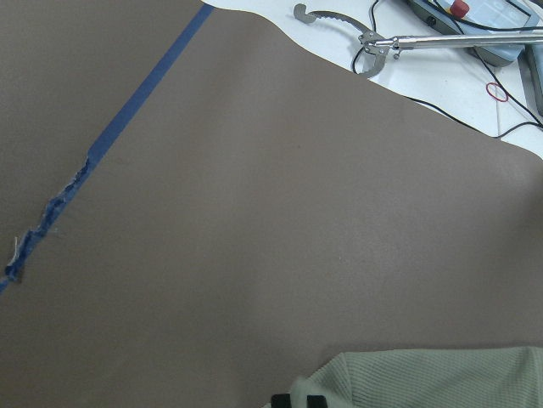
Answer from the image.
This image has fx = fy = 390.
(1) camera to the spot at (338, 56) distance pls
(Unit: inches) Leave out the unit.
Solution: 22.0
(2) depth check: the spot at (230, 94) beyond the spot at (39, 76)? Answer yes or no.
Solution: yes
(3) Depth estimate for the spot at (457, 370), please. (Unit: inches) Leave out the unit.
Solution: 9.7
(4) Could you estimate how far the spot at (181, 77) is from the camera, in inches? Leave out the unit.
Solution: 11.9
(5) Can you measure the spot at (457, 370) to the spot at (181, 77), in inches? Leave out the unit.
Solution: 11.0
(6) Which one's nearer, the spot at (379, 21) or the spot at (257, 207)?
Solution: spot at (257, 207)
